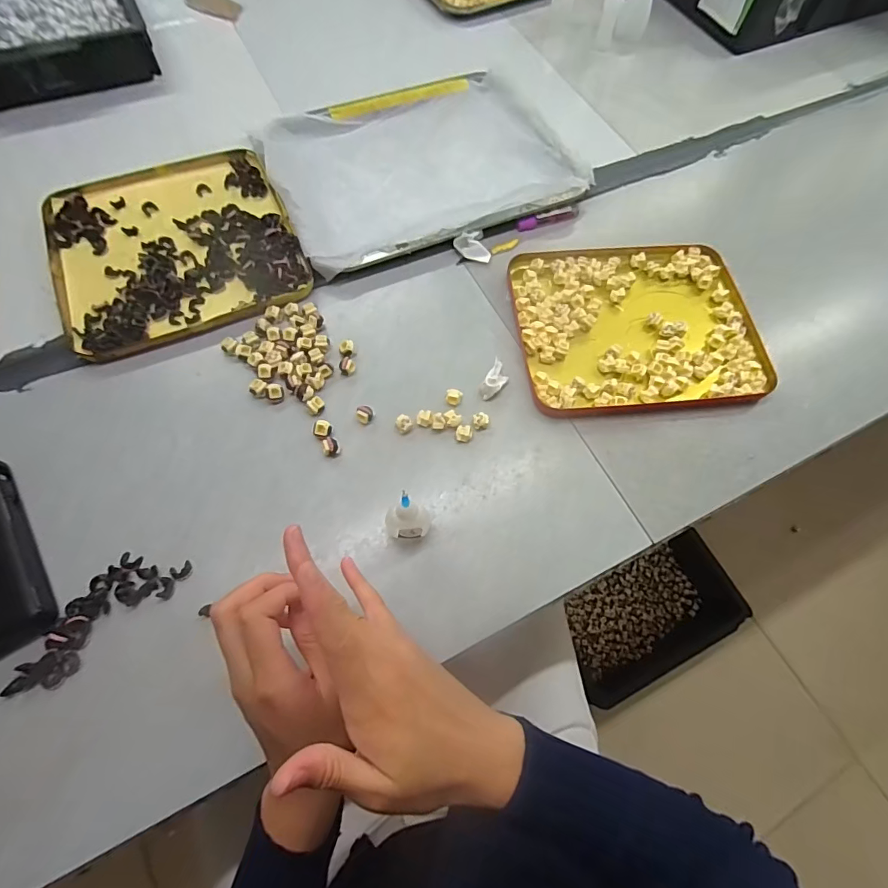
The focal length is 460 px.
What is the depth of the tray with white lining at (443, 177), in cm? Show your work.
Edge pixels: (284, 206), (547, 124)
Physical size ≈ 33.4 cm
Apparent size = √((547 - 284)² + (206 - 124)²) = 275 px
Depth = focal length × physical size / apparent size = 460 × 33.4 / 275 = 55.9 cm
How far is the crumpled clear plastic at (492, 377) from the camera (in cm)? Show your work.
Edge pixels: (502, 364), (482, 398)
Physical size ≈ 3.9 cm
Apparent size = √((502 - 482)² + (398 - 364)²) = 39 px
Depth = focal length × physical size / apparent size = 460 × 3.9 / 39 = 46.0 cm
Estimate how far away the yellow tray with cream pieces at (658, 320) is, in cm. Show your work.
Edge pixels: (518, 338), (753, 321)
Physical size ≈ 25.1 cm
Apparent size = √((753 - 518)² + (338 - 321)²) = 236 px
Depth = focal length × physical size / apparent size = 460 × 25.1 / 236 = 48.9 cm
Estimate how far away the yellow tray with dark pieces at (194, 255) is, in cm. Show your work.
Edge pixels: (52, 286), (288, 218)
Physical size ≈ 26.5 cm
Apparent size = √((288 - 52)² + (286 - 218)²) = 246 px
Depth = focal length × physical size / apparent size = 460 × 26.5 / 246 = 49.6 cm
